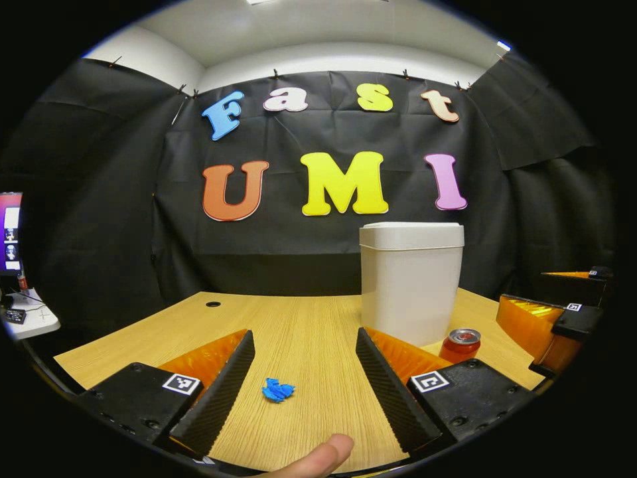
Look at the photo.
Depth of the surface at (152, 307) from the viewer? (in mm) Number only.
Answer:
716
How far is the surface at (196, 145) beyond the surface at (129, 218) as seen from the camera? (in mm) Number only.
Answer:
176
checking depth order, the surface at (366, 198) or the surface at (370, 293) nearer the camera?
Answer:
surface at (370, 293)
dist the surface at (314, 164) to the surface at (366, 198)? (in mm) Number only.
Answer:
274
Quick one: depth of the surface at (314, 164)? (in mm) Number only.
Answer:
853
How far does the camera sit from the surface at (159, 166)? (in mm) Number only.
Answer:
798
